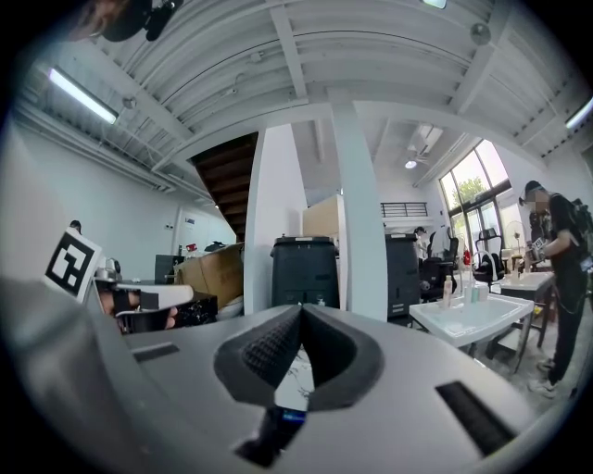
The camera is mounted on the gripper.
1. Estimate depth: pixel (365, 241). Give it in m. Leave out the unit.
0.77
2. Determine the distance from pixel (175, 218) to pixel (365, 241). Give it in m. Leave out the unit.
3.94
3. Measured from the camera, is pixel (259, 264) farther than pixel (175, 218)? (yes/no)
No.
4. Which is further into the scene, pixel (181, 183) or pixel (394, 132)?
pixel (394, 132)
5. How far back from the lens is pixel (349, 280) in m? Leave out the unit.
0.81
